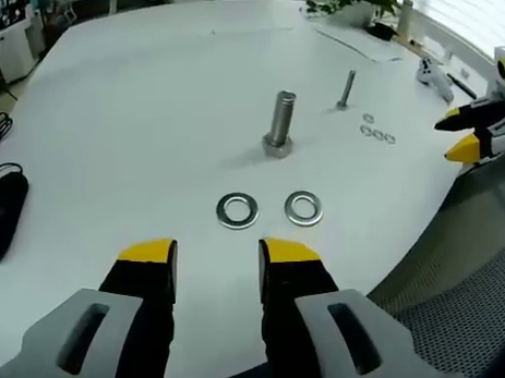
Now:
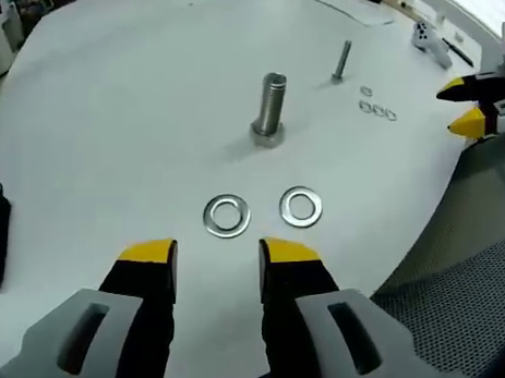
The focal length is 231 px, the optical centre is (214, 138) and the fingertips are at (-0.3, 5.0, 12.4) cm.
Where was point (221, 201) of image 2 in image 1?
[233, 198]
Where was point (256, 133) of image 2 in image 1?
[268, 144]
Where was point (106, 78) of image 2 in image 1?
[131, 89]
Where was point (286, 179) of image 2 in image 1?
[292, 184]
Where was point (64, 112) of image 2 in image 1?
[89, 114]
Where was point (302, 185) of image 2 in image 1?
[306, 191]
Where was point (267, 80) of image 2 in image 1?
[279, 96]
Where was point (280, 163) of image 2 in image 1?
[288, 171]
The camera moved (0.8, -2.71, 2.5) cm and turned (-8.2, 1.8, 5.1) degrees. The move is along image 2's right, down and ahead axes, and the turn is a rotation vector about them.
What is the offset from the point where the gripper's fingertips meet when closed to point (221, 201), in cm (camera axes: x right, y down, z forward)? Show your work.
In image 1: (233, 198)
Lens distortion: small
With the camera's turn undone = (233, 198) rotated by (8.2, -1.8, -5.1) degrees = (229, 162)
Shift in y = 162 - 201 = -39 px
Pixels from centre = 162 - 138 = 24 px
Depth = (focal length * move down - pixels from centre * move ahead) / shift = (231 * (-2.71) - 24 * 2.5) / (-39) = (-626.01 - 60) / (-39) = -686.01 / (-39) = 17.6 cm
Right of the camera ≈ 0.6 cm
Down from the camera ≈ 5.0 cm
From the fingertips = (right, down, depth) - fingertips = (0.6, 5.0, 17.6) - (-0.3, 5.0, 12.4) = (0.9, 0.0, 5.2) cm
If I closed now, would that point be between the fingertips? no
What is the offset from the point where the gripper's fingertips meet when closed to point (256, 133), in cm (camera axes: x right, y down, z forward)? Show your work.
In image 1: (268, 144)
Lens distortion: small
With the camera's turn undone = (268, 144) rotated by (8.2, -1.8, -5.1) degrees = (260, 106)
Shift in y = 106 - 133 = -27 px
Pixels from centre = 106 - 138 = -32 px
Depth = (focal length * move down - pixels from centre * move ahead) / shift = (231 * (-2.71) - (-32) * 2.5) / (-27) = (-626.01 - (-80)) / (-27) = -546.01 / (-27) = 20.2 cm
Right of the camera = (x - centre x) * depth / focal length = (256 - 214) * 20.2 / 231 = 3.7 cm
Down from the camera = (y - centre y) * depth / focal length = (133 - 138) * 20.2 / 231 = -0.4 cm
From the fingertips = (right, down, depth) - fingertips = (3.7, -0.4, 20.2) - (-0.3, 5.0, 12.4) = (4.0, -5.4, 7.8) cm
If I closed now, would that point be between the fingertips? no
